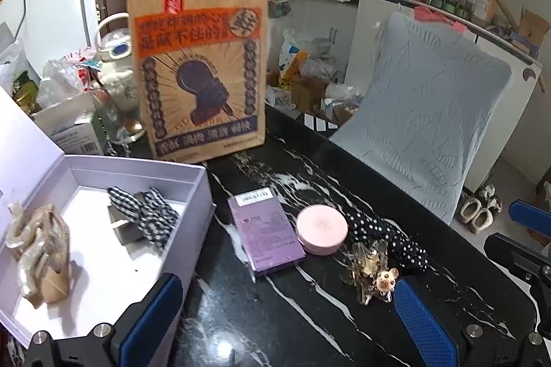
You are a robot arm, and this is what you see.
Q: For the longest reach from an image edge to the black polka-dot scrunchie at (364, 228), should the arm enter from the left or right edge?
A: left
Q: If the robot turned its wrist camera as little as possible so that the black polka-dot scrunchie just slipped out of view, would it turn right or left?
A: left
